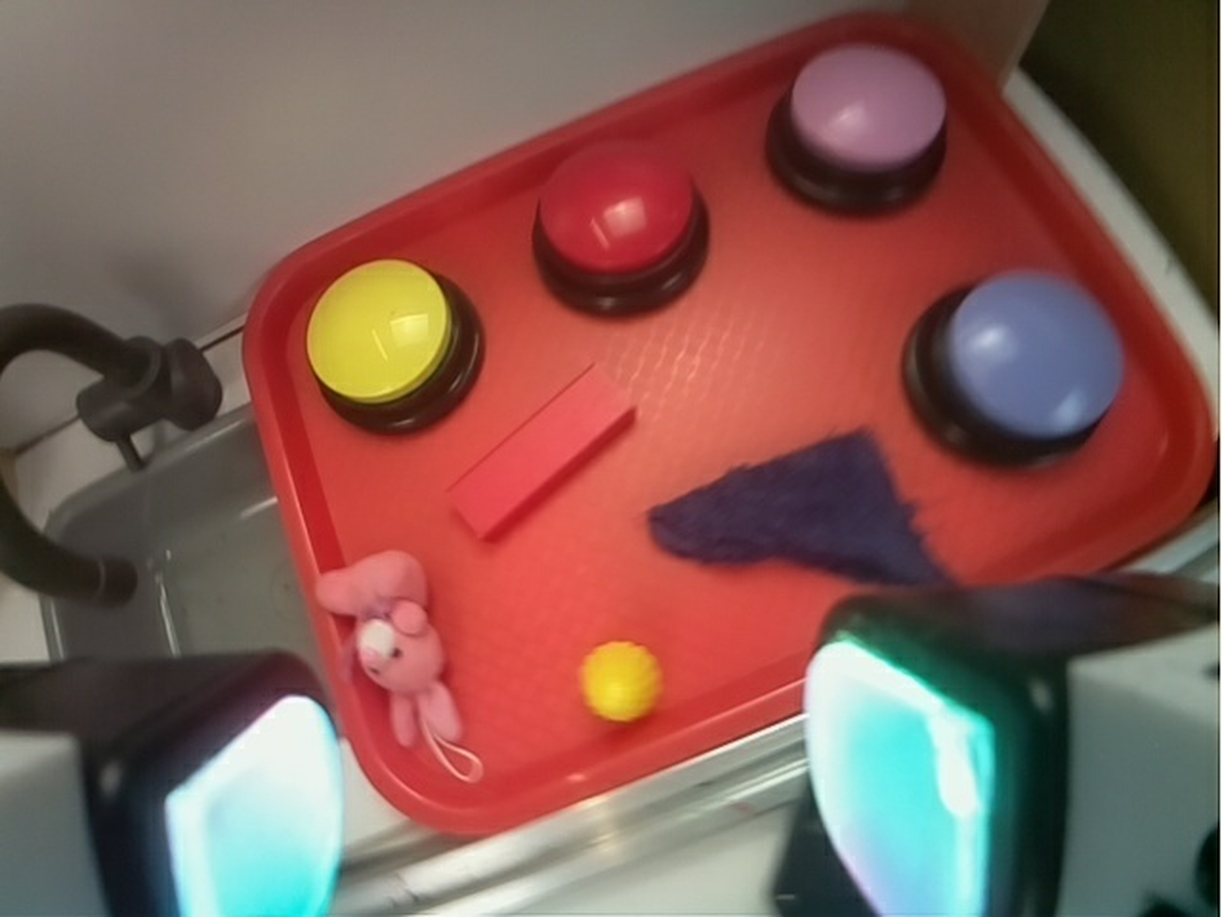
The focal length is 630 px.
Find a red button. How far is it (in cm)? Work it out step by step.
Location: (617, 205)
Opposite edges: (539, 208), (694, 208)
Apparent size = 694 - 539 = 155 px
Physical size ≈ 7.3 cm
Depth = focal length * physical size / apparent size = 630 * 7.3 / 155 = 29.7 cm
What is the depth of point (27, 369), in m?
0.317
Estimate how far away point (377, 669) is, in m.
0.254
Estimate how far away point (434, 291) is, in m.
0.291
